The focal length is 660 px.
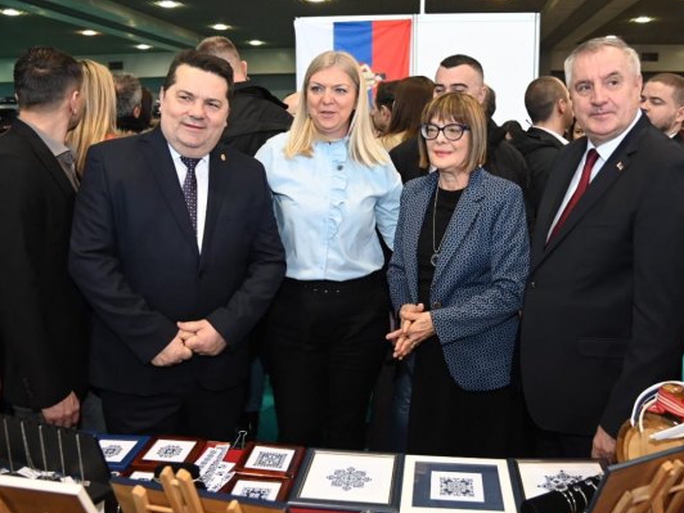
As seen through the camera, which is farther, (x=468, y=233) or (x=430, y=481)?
(x=468, y=233)

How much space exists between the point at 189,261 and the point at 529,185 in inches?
54.9

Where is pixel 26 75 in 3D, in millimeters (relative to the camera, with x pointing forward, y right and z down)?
(2075, -968, -558)

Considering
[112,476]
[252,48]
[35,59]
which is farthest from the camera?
[252,48]

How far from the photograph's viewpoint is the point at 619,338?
173cm

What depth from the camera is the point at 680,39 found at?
1492 centimetres

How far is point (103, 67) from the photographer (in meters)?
2.51

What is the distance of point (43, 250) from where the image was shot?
1960 millimetres

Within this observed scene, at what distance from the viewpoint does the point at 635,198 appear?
163cm

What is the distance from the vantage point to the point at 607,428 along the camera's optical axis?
1.69 meters

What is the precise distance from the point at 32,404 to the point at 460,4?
32.6ft

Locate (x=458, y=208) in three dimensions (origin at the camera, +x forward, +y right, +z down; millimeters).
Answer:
(2152, 381, -156)

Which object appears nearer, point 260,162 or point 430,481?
point 430,481

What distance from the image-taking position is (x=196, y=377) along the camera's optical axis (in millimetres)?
2033

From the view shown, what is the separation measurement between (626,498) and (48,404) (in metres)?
1.59

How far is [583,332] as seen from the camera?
5.79ft

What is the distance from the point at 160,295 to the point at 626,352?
1306 mm

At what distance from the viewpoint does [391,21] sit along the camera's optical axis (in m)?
3.99

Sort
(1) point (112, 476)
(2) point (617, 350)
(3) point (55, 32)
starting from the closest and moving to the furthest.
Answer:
(1) point (112, 476) → (2) point (617, 350) → (3) point (55, 32)

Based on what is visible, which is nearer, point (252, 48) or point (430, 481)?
point (430, 481)

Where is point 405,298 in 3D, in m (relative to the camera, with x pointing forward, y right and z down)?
(2.27, 0.22, 0.15)

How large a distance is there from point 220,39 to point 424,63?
1.48m

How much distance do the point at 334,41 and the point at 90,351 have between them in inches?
102
